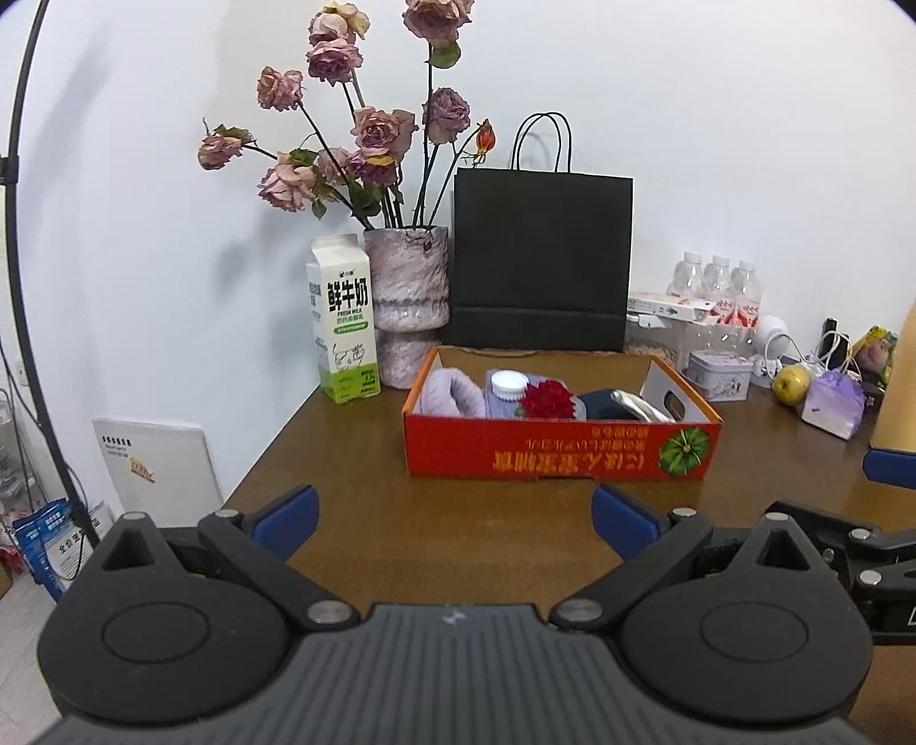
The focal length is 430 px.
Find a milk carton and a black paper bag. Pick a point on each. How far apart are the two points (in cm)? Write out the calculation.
Milk carton: pixel (343, 322), depth ≈ 56.3 cm
Black paper bag: pixel (541, 264), depth ≈ 57.3 cm
Difference across the image ≈ 28.5 cm
Depth difference = 57.3 − 56.3 = 1.0 cm
Total distance = √(difference across the image² + depth difference²) = √(28.5² + 1.0²) = 28.5 cm
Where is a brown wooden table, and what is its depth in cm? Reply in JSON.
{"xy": [458, 532], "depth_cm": 34.9}
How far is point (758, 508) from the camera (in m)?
0.346
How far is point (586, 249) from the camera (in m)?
0.556
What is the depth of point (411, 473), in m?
0.429
